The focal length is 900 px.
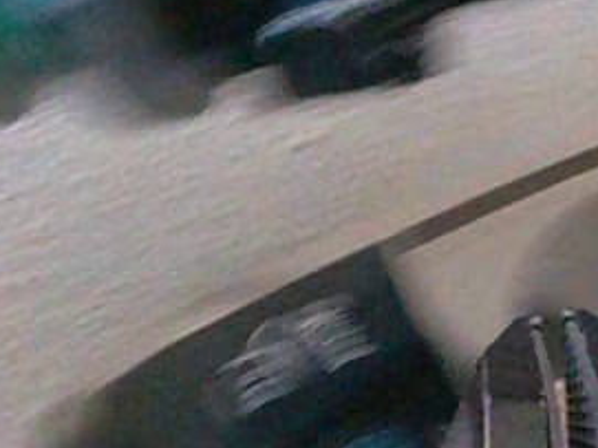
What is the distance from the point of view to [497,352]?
0.091 metres

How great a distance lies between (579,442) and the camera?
0.079m

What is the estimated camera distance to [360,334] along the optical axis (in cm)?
24.3

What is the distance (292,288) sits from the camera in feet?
0.936

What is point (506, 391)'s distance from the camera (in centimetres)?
8.5
